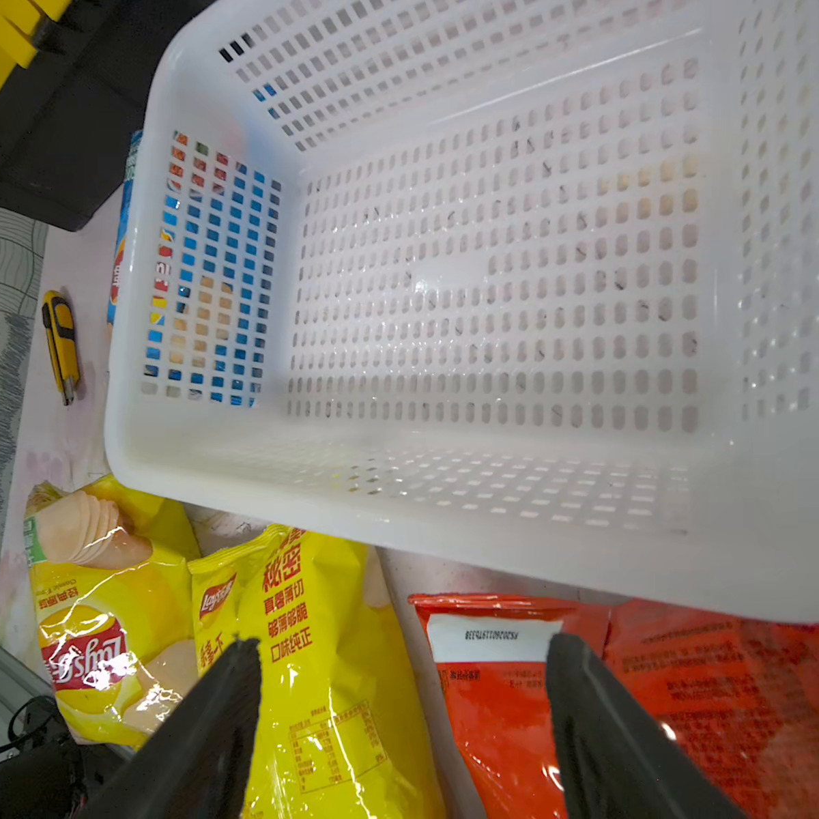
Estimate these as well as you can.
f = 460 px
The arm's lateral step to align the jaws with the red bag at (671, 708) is 8.2cm to the right.
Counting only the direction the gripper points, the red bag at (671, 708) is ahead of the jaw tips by 2.3cm.
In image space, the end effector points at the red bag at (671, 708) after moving down.
